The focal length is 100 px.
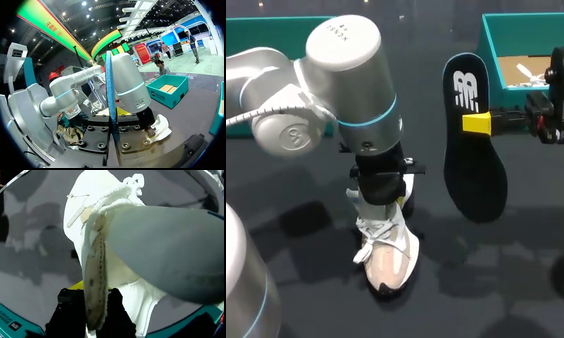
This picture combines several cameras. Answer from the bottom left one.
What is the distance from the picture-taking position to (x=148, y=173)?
178mm

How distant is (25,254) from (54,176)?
0.24 metres

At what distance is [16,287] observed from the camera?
0.680 feet

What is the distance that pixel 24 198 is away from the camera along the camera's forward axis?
0.563 feet

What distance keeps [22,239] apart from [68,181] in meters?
0.21

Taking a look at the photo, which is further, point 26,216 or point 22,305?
point 22,305

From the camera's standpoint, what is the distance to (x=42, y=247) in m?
0.19

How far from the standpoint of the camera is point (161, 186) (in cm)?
18.3

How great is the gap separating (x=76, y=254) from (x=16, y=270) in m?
0.24

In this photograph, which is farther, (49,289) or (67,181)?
(49,289)

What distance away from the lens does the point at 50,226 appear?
0.19 meters

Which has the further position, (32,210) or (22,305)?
(22,305)

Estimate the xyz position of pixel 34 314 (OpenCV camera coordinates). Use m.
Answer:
(-0.263, 0.239, 0.222)

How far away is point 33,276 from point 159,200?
38.2 cm

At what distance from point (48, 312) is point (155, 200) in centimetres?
42.7

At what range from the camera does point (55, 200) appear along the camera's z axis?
7.10 inches

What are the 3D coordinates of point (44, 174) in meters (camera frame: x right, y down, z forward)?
(-0.191, -0.237, 0.165)

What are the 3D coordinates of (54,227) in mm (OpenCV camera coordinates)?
(-129, -60, 189)

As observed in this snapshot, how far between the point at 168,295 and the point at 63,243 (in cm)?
30.1

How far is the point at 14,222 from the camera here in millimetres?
180

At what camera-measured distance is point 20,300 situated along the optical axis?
0.704ft
